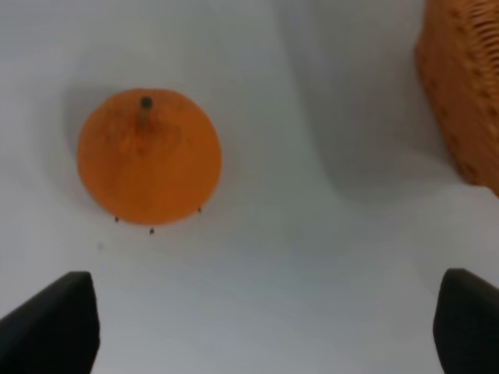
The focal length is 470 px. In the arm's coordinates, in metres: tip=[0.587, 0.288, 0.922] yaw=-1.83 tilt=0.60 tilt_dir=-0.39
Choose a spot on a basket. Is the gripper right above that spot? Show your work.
Basket: at (464, 93)
Spot straight below the gripper: (231, 290)
Gap right in the picture ~ 0.121 m
Gap up in the picture ~ 0.105 m
Picture right, in the arm's axes = (cos(yaw), sin(yaw)) = (cos(-1.83), sin(-1.83)) = (-0.256, -0.967)
Picture up, in the arm's axes = (-sin(yaw), cos(yaw)) = (0.967, -0.256)
Move = gap right * picture right + gap up * picture up = 0.121 * (-0.256, -0.967) + 0.105 * (0.967, -0.256) = (0.071, -0.144) m
Goal = tip + move = (0.587, 0.288) + (0.071, -0.144) = (0.658, 0.144) m
Distance to move = sqrt(0.071**2 + (-0.144)**2) = 0.161 m
Lined up (within 0.02 m)? 0.161 >= 0.02, so no
